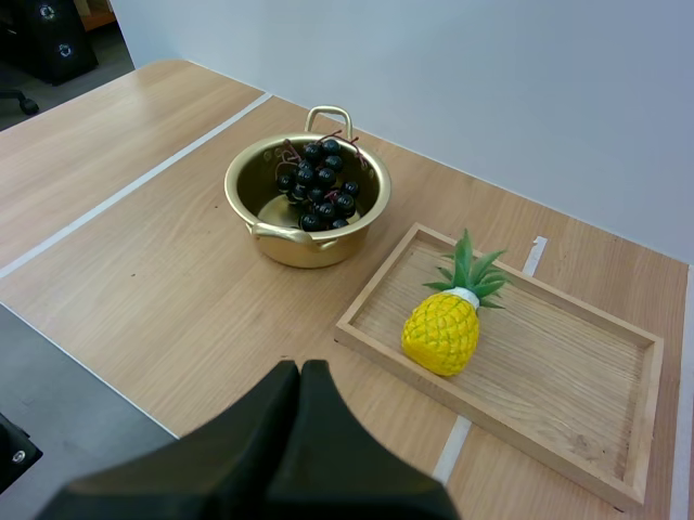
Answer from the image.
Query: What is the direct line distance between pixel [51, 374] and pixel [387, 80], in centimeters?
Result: The estimated distance from pixel [387, 80] to pixel [51, 374] is 112.9 cm.
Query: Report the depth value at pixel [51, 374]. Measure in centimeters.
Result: Looking through the camera, pixel [51, 374] is about 108.8 cm away.
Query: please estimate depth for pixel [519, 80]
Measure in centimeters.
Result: From the viewpoint of this photo, pixel [519, 80] is 44.8 cm away.
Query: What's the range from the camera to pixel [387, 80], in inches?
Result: Seen from the camera, pixel [387, 80] lies at a depth of 20.9 in.
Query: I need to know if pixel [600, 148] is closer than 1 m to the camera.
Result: yes
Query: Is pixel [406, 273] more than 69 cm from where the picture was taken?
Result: no
